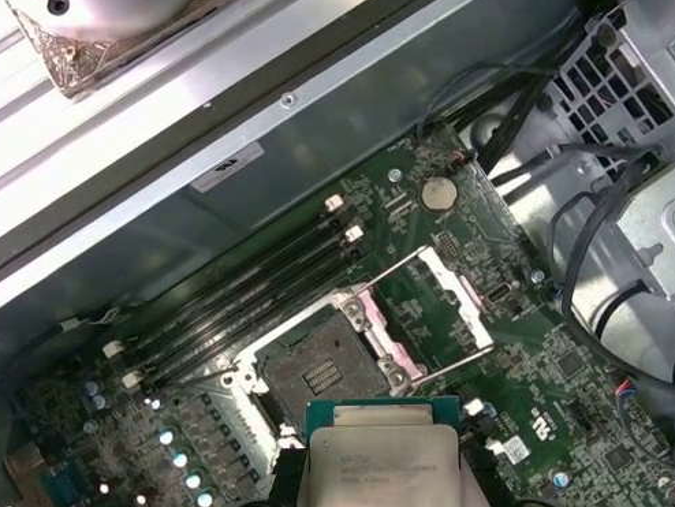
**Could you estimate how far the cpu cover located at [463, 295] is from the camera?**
30.8 centimeters

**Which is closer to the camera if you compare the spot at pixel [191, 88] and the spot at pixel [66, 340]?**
the spot at pixel [66, 340]

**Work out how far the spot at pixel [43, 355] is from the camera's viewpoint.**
29.0 centimeters

